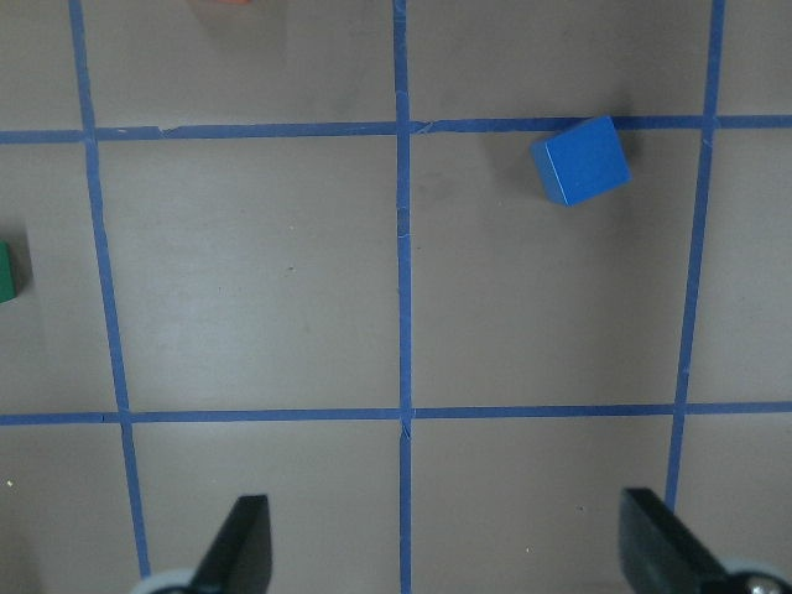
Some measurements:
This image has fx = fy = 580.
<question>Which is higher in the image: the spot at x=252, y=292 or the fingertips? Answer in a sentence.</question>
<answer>The spot at x=252, y=292 is higher in the image.</answer>
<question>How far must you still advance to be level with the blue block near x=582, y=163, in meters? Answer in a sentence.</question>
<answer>Looking down the gripper's axis, the fingertips are behind the blue block near x=582, y=163 by 0.259 meters.</answer>
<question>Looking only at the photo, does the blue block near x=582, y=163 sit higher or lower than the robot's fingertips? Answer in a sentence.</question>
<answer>The blue block near x=582, y=163 is higher in the photo.</answer>
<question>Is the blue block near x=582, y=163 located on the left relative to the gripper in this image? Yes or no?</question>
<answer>no</answer>
